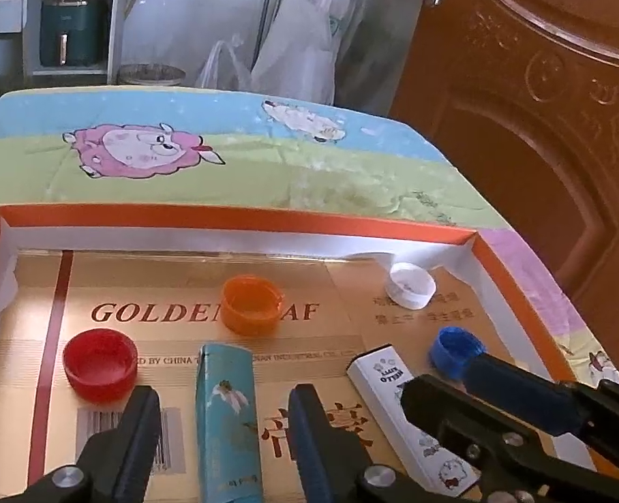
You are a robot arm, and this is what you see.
A straight line from the surface at (472, 413) to the teal lighter at (227, 441) would be 8 centimeters long.
From where the picture was taken, the surface at (448, 409) is about 13 centimeters away.
The camera's distance to the tray at (231, 217) is greater than its distance to the surface at (472, 413) by 10 centimeters.
The camera's distance to the teal lighter at (227, 441) comes out to 13 centimeters.
